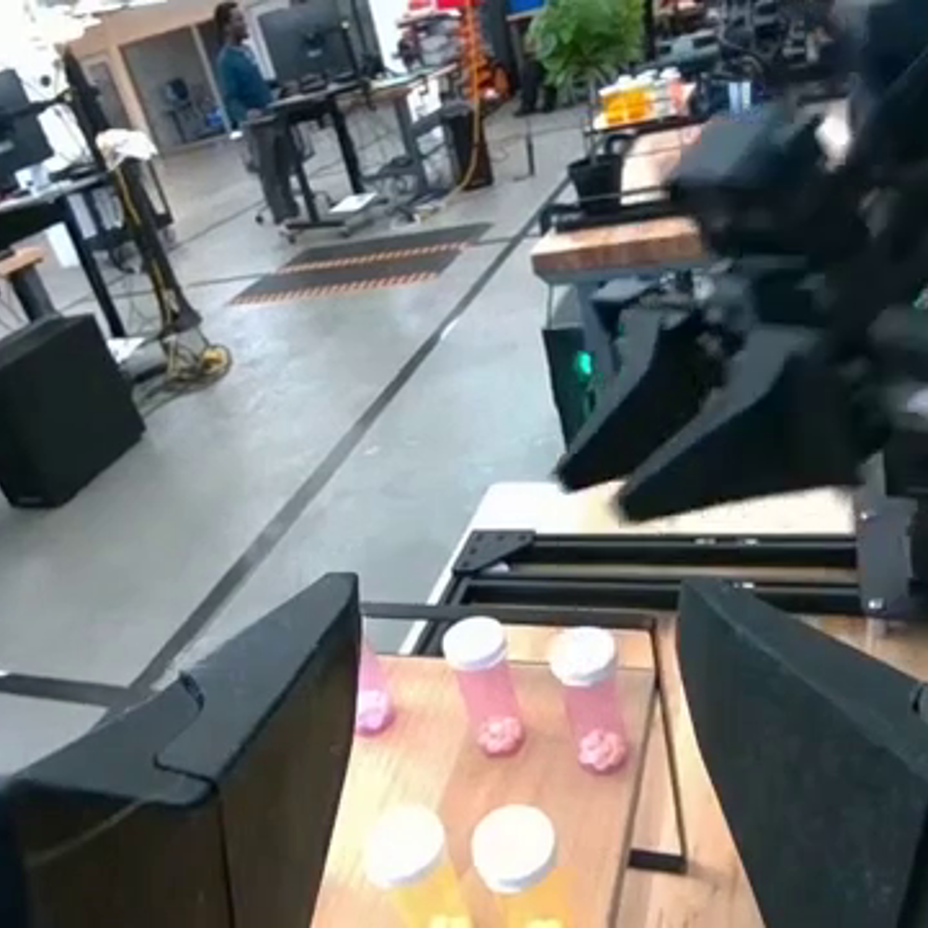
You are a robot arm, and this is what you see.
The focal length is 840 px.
Q: gripper has to go left to reach the white cap at (583, 648)? Yes or no?
A: No
Q: Along the line the hand is pointing, how far ahead of the fingertips does the pink bottle at (473, 643) lie? Answer in a sentence.
A: The approach depth from the fingertips to the pink bottle at (473, 643) is about 20.9 centimetres.
Q: Depth to the white cap at (583, 648), please. Answer in a sentence.
A: The white cap at (583, 648) sits 33.2 centimetres from the camera.
